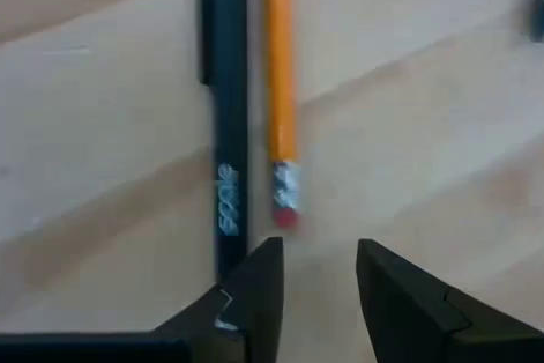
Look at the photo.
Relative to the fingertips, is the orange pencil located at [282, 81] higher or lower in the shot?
higher

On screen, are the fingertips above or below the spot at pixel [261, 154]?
below

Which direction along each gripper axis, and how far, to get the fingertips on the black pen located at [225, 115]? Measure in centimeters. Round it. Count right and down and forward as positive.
-3, -4, 1

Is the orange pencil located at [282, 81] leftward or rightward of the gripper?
left

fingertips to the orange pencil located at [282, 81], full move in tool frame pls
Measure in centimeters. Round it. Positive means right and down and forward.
-1, -5, 2

